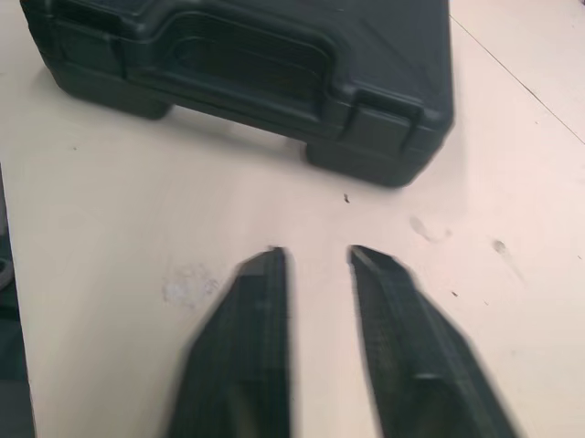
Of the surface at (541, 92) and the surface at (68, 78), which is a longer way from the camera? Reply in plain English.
Of the surface at (541, 92) and the surface at (68, 78), the one sitting further away is the surface at (541, 92).
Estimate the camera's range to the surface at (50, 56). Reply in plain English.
From the lens, the surface at (50, 56) is about 186 mm away.
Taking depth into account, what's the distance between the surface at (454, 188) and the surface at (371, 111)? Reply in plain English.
The Euclidean distance from the surface at (454, 188) to the surface at (371, 111) measures 90 mm.
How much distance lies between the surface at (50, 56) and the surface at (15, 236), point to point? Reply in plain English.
Measured point to point, the surface at (50, 56) and the surface at (15, 236) are 96 mm apart.
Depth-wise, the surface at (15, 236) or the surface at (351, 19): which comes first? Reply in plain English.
The nearer to the camera, of the surface at (15, 236) and the surface at (351, 19), is the surface at (15, 236).
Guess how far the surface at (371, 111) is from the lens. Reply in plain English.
From the lens, the surface at (371, 111) is about 184 mm away.
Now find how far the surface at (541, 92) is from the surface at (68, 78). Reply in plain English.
From the surface at (68, 78) to the surface at (541, 92) it is 367 mm.
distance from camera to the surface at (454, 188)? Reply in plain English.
The surface at (454, 188) appears at a camera distance of 234 mm.
